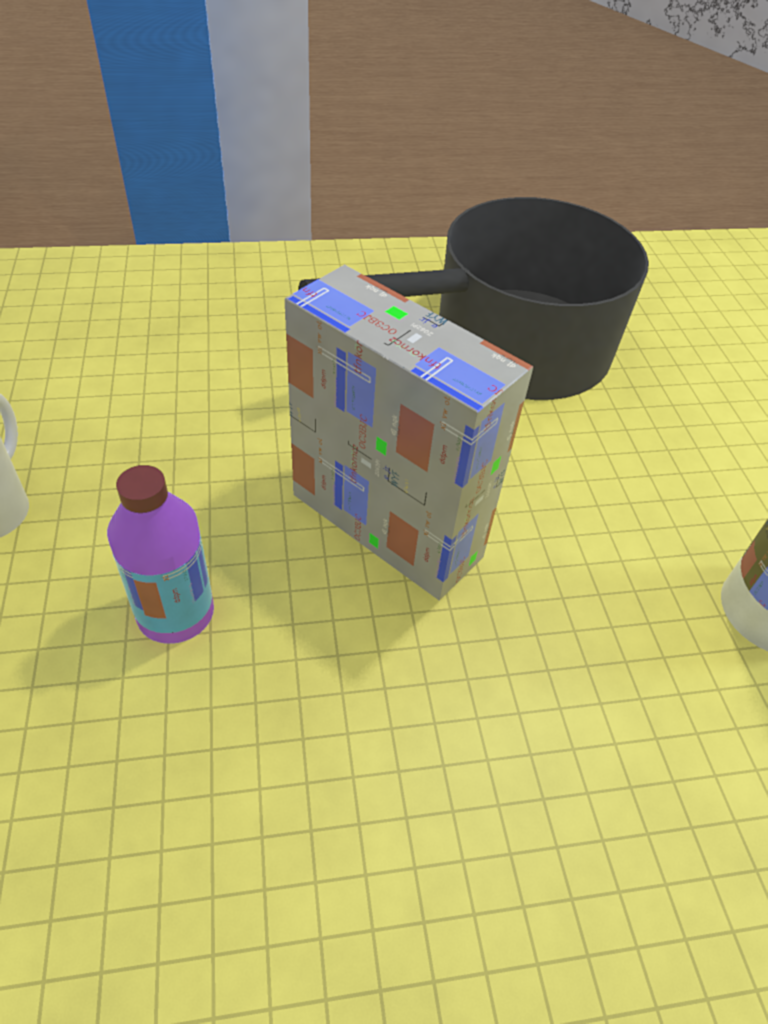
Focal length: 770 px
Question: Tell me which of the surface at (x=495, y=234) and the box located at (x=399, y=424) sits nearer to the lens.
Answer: box located at (x=399, y=424)

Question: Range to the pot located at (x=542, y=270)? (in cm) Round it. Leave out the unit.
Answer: 88

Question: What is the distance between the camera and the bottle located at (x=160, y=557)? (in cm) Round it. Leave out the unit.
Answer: 50

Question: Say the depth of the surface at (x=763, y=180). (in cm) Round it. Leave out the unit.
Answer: 270

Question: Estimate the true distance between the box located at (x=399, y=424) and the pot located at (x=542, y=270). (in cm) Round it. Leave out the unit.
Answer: 46

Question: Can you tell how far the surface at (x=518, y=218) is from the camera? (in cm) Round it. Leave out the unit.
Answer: 84

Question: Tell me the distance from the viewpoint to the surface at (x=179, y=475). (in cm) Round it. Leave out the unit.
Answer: 69

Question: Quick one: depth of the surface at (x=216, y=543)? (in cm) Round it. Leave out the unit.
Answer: 64

